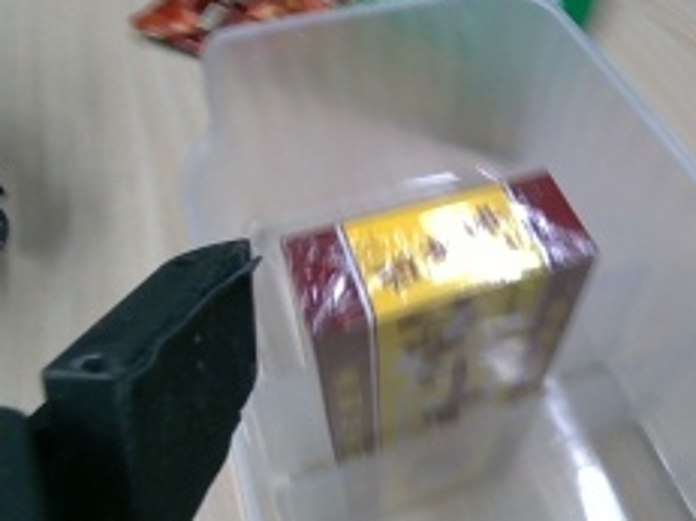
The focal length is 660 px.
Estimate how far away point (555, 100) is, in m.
0.251
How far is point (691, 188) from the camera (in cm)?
19.1
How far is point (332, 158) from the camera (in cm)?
27.3
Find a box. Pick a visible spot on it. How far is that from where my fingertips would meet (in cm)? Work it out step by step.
Where the fingertips would meet: at (487, 267), depth ≈ 11.2 cm
Box: at (438, 281), depth ≈ 12.4 cm
Forward = object depth - fingertip depth = 12.4 - 11.2 = 1.2 cm
Right of the fingertips ≈ -0.8 cm
Down from the fingertips ≈ 0.3 cm
Straight-line distance = sqrt(forward^2 + right^2 + down^2) = sqrt(1.2^2 + (-0.8)^2 + 0.3^2) = 1.5 cm
